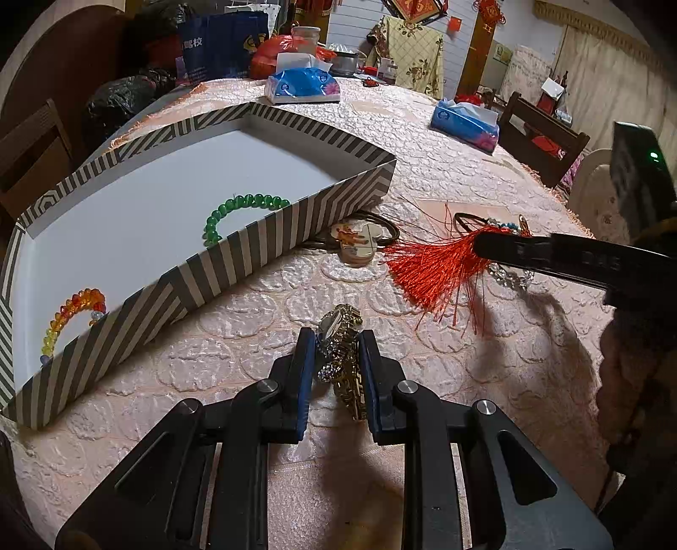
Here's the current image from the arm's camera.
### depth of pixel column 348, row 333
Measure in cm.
11.7 centimeters

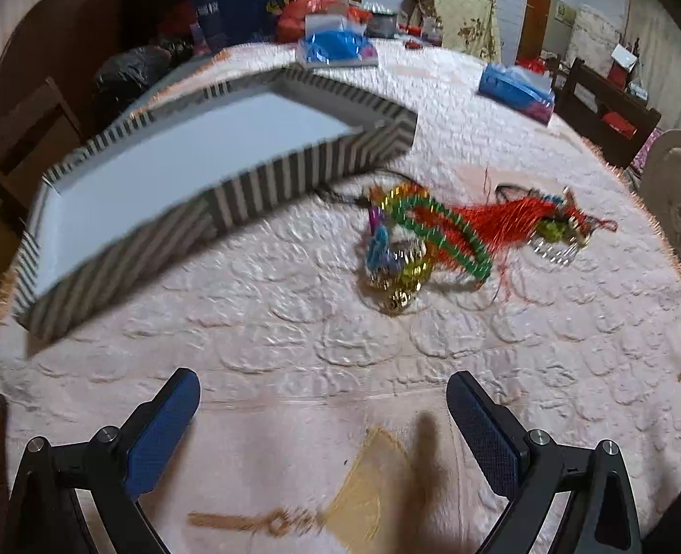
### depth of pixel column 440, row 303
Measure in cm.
15.2 centimeters

